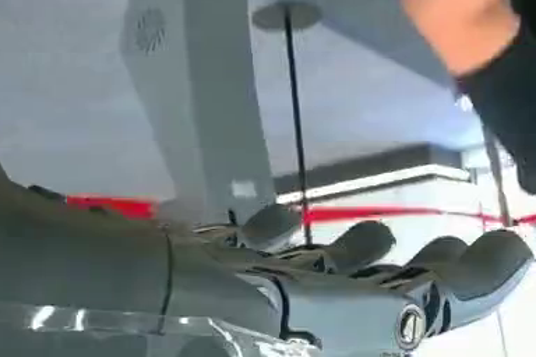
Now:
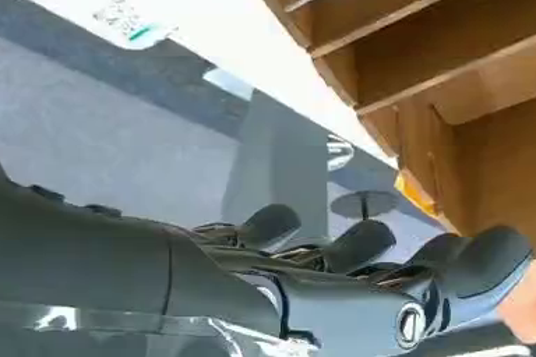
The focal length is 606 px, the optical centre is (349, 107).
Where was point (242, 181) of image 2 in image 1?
out of view
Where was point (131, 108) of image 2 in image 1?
out of view
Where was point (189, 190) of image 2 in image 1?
out of view
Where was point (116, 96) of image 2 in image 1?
out of view
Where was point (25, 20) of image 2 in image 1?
out of view
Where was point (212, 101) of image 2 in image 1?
out of view
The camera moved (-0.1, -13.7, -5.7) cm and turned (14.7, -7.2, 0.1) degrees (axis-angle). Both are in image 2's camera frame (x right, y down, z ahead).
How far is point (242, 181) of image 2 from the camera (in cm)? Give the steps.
Same point in image 1: out of view, so can't triangulate
Depth by eye ~ 137.9 cm
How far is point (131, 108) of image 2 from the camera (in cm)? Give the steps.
Same point in image 1: out of view, so can't triangulate
Depth by eye ~ 176.0 cm
